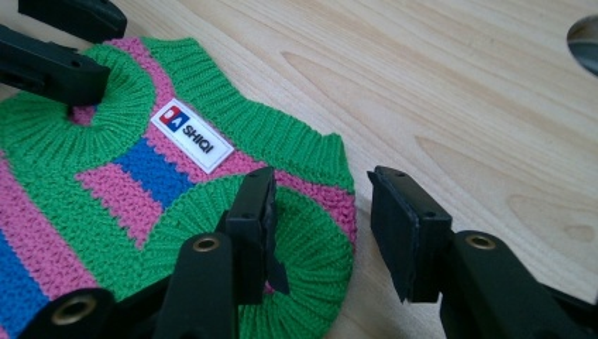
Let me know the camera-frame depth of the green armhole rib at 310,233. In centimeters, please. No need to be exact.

The green armhole rib at 310,233 sits about 9 centimeters away.

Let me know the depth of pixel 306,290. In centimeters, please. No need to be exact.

Pixel 306,290 sits about 8 centimeters away.

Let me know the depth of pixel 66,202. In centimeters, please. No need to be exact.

Pixel 66,202 sits about 10 centimeters away.

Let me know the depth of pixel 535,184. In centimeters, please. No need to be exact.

Pixel 535,184 sits about 11 centimeters away.

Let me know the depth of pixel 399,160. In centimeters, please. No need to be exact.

Pixel 399,160 sits about 12 centimeters away.

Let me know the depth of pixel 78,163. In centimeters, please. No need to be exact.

Pixel 78,163 sits about 10 centimeters away.

